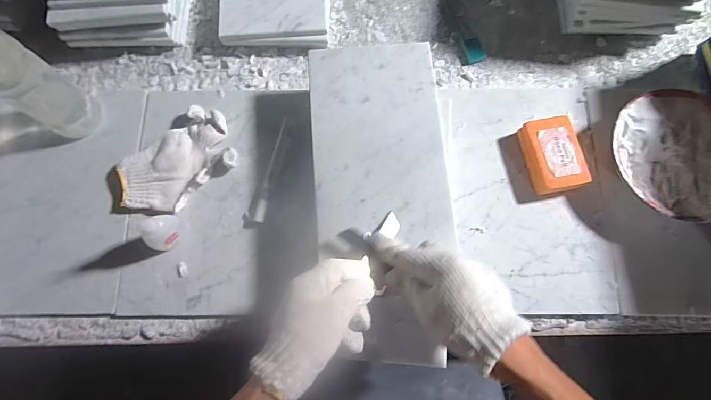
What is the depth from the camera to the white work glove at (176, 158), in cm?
49.5
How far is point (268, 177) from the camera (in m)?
0.49
